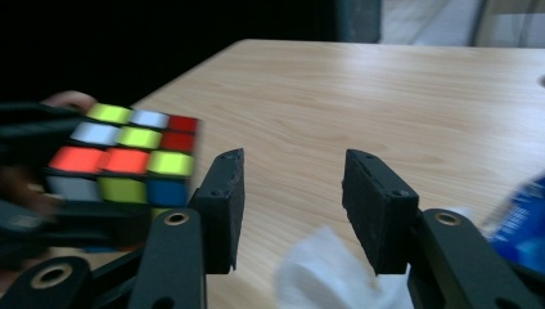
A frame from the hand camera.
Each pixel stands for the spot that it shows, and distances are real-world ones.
Pixel column 243, row 43 and pixel column 151, row 153 are 55.1 centimetres apart.
Comparing pixel column 361, row 116 and pixel column 440, row 30, the smaller distance from the camera belongs to pixel column 361, row 116.
The scene depth at pixel column 243, row 43 is 62.3 centimetres.
Pixel column 151, row 153 is at a depth of 13.0 centimetres.
